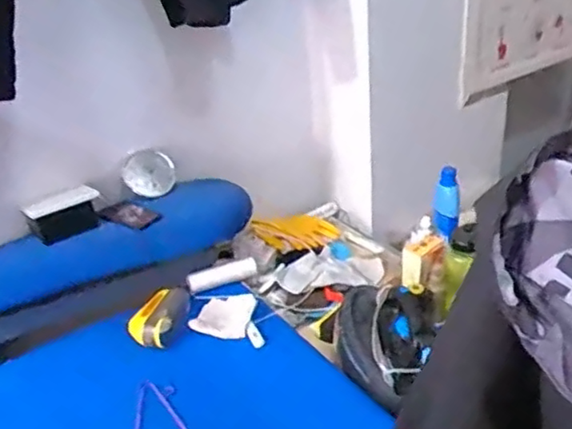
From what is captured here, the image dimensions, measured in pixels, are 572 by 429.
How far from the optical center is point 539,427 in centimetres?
39.0

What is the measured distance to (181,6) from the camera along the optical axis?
46.79 inches

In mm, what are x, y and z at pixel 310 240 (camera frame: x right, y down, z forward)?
(64, 68, 1606)

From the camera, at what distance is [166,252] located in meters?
1.388

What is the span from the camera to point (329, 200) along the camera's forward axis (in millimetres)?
1778

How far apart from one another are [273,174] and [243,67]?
1.125ft

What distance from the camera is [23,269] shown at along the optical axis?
1.290 m

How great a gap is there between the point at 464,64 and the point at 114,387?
1.192 m

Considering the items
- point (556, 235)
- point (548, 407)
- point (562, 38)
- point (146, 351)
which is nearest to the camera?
point (556, 235)

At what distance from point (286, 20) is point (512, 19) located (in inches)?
26.49

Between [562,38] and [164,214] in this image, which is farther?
[562,38]

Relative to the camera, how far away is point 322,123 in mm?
1641

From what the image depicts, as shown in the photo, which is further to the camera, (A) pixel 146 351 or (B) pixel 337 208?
(B) pixel 337 208

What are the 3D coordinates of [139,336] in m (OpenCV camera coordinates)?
(-0.290, 0.243, 1.238)

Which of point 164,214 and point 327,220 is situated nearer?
point 164,214

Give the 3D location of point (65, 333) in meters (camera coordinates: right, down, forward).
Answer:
(-0.485, 0.262, 1.374)

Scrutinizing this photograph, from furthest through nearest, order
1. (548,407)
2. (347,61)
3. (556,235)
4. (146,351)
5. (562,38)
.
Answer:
(562,38) → (347,61) → (146,351) → (548,407) → (556,235)

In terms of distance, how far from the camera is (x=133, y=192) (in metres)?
1.416

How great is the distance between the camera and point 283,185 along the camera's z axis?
177.0 cm

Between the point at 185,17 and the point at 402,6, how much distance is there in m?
0.538

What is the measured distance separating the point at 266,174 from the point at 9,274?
0.732m

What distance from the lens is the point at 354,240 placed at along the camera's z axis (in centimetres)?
167.7

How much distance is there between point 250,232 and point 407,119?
0.510 meters
